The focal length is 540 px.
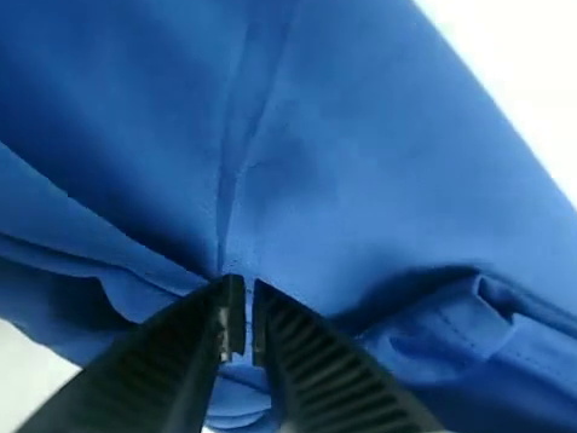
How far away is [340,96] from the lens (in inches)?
5.11

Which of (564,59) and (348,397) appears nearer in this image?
(348,397)

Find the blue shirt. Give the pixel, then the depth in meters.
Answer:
[358, 168], 0.134 meters

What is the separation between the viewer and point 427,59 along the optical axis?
0.429 ft

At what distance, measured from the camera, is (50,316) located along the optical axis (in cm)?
14.0

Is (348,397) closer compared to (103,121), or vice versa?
(348,397)

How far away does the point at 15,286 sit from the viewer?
139 mm

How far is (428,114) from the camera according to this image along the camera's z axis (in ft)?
0.438

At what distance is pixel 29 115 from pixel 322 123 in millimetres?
69

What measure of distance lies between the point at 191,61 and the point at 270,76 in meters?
0.019

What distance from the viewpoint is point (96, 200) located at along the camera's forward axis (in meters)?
0.134

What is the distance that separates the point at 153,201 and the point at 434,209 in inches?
2.78

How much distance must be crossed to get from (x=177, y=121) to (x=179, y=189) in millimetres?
16

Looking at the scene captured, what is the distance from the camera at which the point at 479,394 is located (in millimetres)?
148

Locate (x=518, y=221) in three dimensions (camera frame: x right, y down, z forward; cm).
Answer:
(5.9, 0.1, 14.2)

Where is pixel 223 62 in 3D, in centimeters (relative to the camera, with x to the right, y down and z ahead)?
(-1.5, -3.6, 12.6)

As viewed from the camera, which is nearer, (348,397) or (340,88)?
(348,397)

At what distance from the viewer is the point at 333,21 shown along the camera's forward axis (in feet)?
0.411
